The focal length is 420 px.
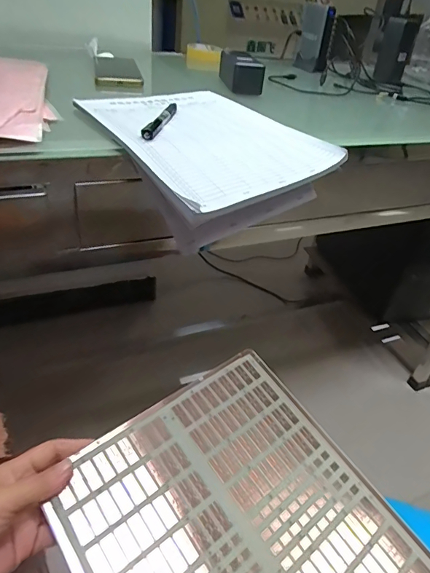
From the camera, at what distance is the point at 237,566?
0.345 metres

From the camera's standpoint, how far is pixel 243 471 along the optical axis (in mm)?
394

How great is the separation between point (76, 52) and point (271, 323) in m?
0.854

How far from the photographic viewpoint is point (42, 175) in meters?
0.450

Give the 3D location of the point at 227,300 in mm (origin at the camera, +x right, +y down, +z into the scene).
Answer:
(46, 46, 1464)

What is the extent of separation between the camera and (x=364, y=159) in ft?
2.130

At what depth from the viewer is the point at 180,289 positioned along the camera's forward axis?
4.655 feet

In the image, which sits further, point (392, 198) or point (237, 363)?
point (392, 198)

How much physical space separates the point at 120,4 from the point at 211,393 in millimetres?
893

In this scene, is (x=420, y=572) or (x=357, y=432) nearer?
(x=420, y=572)

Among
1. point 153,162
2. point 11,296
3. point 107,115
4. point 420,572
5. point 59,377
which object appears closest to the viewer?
point 420,572

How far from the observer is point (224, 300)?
1462 mm

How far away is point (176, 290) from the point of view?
4.638 feet

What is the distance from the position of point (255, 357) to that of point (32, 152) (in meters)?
0.326

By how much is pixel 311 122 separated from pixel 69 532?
0.726m

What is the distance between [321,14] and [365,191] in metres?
0.481

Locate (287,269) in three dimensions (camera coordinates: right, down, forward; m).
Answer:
(0.271, -0.067, 1.547)

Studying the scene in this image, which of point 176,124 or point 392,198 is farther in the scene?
point 392,198

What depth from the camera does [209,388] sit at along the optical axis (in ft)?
1.450

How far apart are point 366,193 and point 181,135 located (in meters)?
0.329

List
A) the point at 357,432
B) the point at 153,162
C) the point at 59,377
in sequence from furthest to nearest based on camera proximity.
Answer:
the point at 59,377 → the point at 357,432 → the point at 153,162

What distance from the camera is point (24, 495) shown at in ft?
1.109

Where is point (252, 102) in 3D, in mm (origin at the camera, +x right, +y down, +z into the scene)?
(65, -317, 701)
